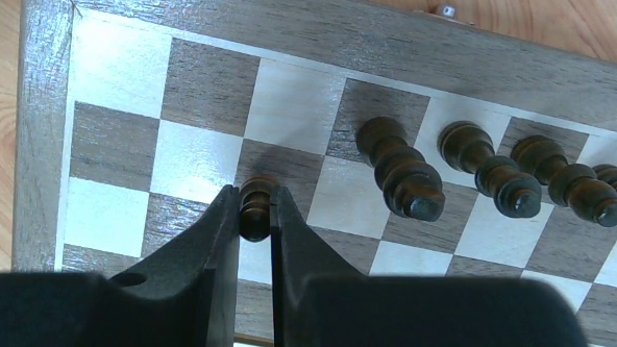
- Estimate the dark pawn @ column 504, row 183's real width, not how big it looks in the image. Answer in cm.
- 1.2 cm
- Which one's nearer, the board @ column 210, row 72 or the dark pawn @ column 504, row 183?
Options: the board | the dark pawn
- the dark pawn
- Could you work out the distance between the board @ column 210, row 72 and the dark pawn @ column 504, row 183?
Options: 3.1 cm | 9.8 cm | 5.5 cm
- 9.8 cm
